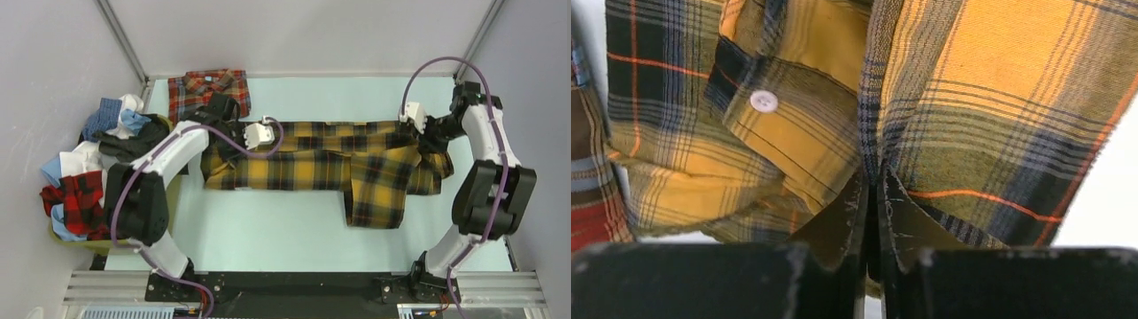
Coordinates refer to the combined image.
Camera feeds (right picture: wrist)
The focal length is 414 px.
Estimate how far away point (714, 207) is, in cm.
24.5
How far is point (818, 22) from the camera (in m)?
0.183
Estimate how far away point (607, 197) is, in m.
0.250
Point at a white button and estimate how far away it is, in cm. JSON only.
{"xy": [761, 99], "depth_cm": 19.9}
